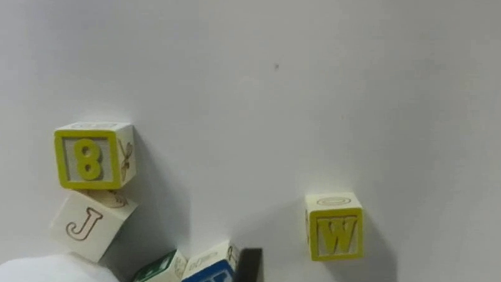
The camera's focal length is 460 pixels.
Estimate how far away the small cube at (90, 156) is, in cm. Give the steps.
Actual size ≈ 3.8 cm
Endpoints: (56, 156), (135, 156)
Apparent size = 135 - 56 = 79 px
Distance from the camera = focal length * actual size / apparent size = 460 * 3.8 / 79 = 22.1 cm
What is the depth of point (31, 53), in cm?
24.0
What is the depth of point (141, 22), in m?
0.24
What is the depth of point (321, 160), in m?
0.27
